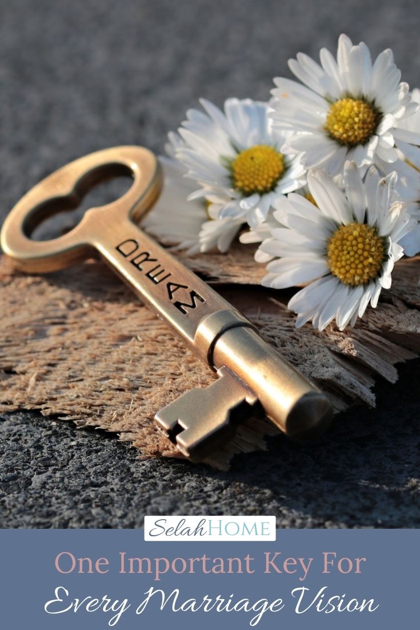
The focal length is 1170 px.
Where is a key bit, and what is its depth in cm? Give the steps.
Location: (208, 415)
Edges: (167, 437), (249, 390)
Span in pixels = √((249 - 167)² + (437 - 390)²) = 95 px
Physical span ≈ 1.1 cm
Distance from the camera = focal length × physical span / span in pixels = 1170 × 1.1 / 95 = 13.5 cm
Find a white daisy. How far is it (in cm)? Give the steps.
Location: (337, 245)
Edges: (296, 326), (377, 171)
Span in pixels = √((377 - 296)² + (326 - 171)²) = 175 px
Physical span ≈ 2.2 cm
Distance from the camera = focal length × physical span / span in pixels = 1170 × 2.2 / 175 = 14.7 cm
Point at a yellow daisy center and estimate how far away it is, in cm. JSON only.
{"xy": [355, 253], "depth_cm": 14.9}
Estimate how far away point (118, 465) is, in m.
0.149
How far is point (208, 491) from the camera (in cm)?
14.4
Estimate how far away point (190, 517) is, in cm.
14.1
